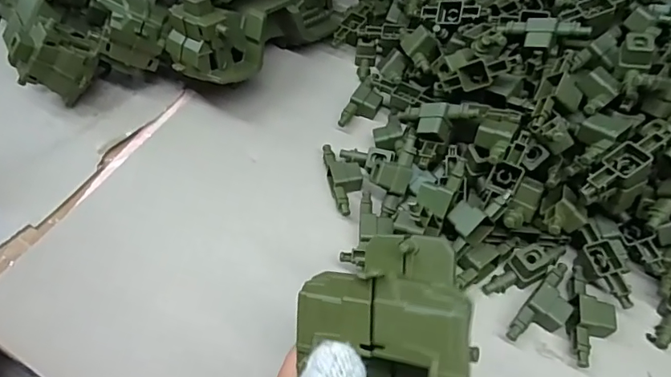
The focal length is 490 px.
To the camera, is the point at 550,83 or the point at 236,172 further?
the point at 236,172

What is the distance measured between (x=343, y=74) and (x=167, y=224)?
8.47 inches

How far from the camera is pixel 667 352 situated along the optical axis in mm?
315

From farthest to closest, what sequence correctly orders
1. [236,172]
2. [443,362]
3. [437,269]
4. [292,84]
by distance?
1. [292,84]
2. [236,172]
3. [437,269]
4. [443,362]

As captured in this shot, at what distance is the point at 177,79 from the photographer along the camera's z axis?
1.564 feet

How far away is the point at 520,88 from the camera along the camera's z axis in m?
0.386

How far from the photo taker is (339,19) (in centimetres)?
49.0

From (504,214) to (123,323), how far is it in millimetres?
279

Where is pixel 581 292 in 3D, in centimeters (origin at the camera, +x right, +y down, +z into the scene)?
(16.4, 6.9, 32.5)

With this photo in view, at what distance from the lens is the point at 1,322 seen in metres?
0.345

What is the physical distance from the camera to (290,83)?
18.48 inches

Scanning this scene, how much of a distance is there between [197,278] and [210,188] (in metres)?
0.079

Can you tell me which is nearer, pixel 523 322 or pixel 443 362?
pixel 443 362

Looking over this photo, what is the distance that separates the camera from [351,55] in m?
0.489

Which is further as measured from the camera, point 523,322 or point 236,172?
point 236,172

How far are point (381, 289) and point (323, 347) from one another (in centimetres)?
3.4

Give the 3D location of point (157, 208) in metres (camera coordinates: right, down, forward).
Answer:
(-0.144, 0.016, 0.397)

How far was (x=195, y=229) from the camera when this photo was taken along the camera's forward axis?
383mm

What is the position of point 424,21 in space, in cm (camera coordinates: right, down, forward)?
(7.9, -14.8, 43.1)

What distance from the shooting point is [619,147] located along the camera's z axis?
1.032ft

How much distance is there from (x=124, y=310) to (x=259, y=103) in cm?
21.5

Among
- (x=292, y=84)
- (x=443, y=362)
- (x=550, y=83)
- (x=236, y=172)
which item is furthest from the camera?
(x=292, y=84)

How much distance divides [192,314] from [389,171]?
17.7cm
